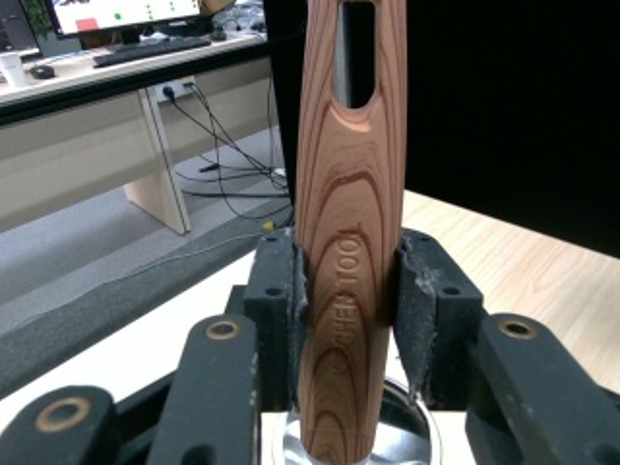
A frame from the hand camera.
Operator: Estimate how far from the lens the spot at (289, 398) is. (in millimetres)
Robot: around 81 mm
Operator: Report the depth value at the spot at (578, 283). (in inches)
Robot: around 20.8 in
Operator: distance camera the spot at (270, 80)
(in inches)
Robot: around 66.3 in
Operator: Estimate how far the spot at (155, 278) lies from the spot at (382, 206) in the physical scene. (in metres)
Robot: around 1.415 m
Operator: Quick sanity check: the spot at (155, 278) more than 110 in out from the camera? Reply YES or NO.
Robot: NO
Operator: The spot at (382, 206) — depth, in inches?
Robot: around 3.5 in
